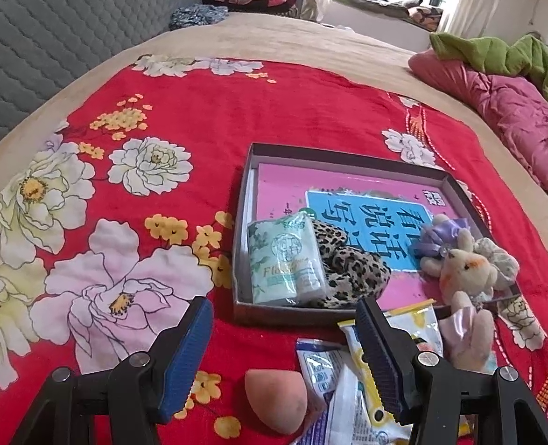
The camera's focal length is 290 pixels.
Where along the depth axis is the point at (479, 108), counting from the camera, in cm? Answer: 79.4 centimeters
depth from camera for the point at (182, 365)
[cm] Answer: 7.9 centimeters
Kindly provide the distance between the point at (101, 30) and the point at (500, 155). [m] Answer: 1.155 meters
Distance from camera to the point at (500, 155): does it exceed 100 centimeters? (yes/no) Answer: no
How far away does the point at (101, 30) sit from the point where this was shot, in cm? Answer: 55.8 centimeters
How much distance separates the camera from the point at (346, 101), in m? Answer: 0.534 meters
